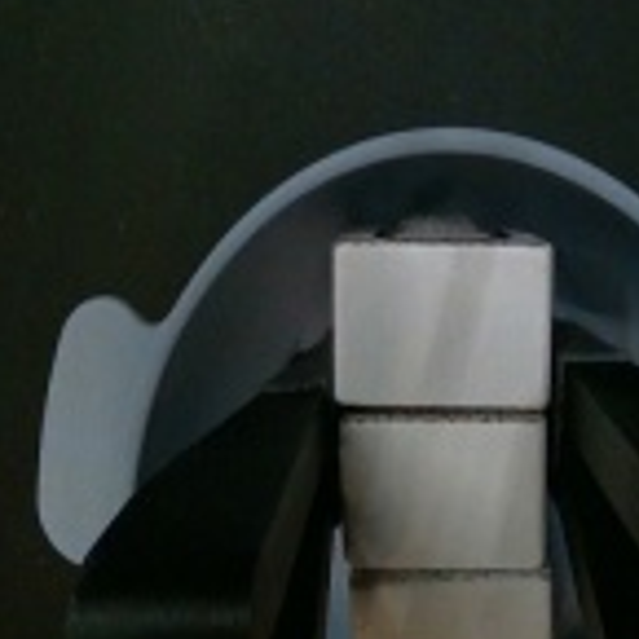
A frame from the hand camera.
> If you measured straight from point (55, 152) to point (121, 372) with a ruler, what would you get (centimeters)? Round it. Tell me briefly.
roughly 5 cm
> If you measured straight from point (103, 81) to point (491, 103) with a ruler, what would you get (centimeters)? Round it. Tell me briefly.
roughly 10 cm
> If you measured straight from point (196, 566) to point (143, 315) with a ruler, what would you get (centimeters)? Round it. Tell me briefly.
roughly 11 cm
